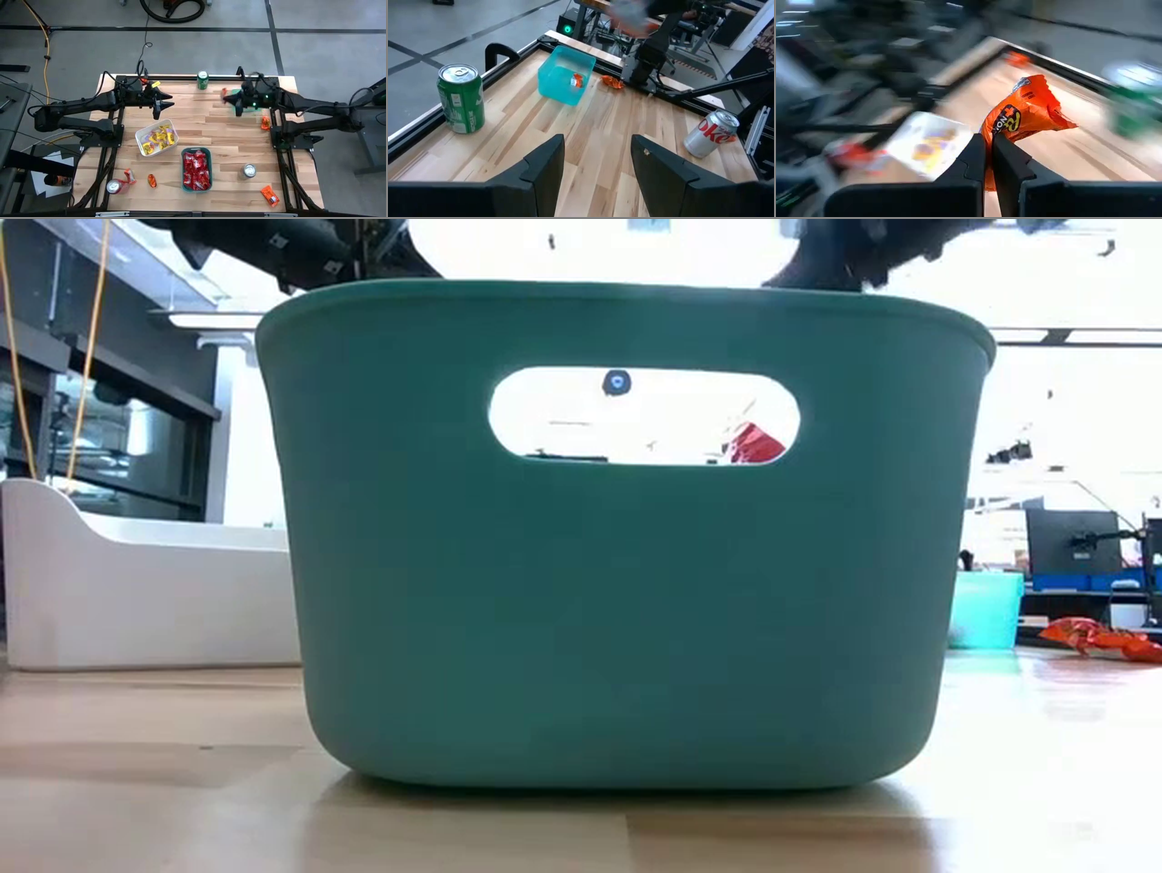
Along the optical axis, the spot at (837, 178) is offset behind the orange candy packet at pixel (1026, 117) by 523 millimetres.
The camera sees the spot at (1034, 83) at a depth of 107 millimetres.
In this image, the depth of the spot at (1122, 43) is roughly 1731 millimetres.
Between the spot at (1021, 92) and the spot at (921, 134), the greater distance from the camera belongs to the spot at (921, 134).
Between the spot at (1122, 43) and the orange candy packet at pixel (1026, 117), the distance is 2168 millimetres.
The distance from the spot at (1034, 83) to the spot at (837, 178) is 740 millimetres.
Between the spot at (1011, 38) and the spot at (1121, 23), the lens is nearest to the spot at (1121, 23).
